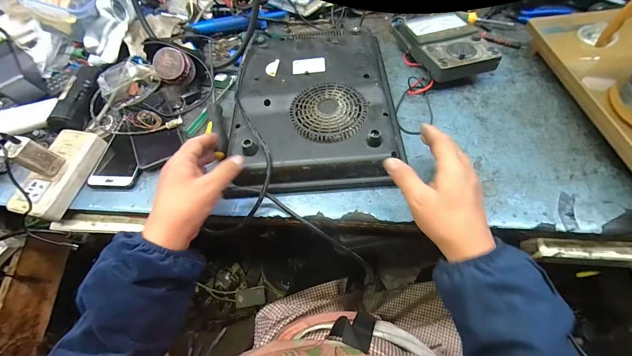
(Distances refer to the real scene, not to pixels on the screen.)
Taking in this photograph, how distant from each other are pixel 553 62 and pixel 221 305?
120.2 cm

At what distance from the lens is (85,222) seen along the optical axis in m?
0.459

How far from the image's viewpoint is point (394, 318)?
1.969ft

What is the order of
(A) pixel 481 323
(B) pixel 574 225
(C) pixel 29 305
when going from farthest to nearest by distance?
(C) pixel 29 305 > (B) pixel 574 225 > (A) pixel 481 323

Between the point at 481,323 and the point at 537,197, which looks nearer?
the point at 481,323

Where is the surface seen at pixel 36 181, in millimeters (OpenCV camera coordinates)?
(-431, 6, 425)

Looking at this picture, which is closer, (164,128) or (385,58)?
(164,128)

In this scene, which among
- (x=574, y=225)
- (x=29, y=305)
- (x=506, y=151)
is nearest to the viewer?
(x=574, y=225)

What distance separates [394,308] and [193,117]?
1.920 ft

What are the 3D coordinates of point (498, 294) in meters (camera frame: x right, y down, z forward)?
(0.169, 0.108, 0.255)

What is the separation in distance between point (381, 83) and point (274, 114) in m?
0.185

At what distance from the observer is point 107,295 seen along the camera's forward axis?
10.68 inches

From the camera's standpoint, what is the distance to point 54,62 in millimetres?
603

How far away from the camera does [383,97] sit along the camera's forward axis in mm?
434

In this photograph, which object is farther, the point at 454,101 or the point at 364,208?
the point at 454,101

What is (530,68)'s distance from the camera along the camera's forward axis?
0.507 meters

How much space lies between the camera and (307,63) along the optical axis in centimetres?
48.3

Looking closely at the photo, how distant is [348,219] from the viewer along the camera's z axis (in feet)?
1.280

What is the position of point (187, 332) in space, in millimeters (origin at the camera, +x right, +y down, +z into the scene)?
(-486, 587, 1045)

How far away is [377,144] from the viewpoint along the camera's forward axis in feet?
1.277

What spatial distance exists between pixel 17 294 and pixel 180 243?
48.0cm

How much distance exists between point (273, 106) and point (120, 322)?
33.5cm

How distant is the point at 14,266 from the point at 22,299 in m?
0.068
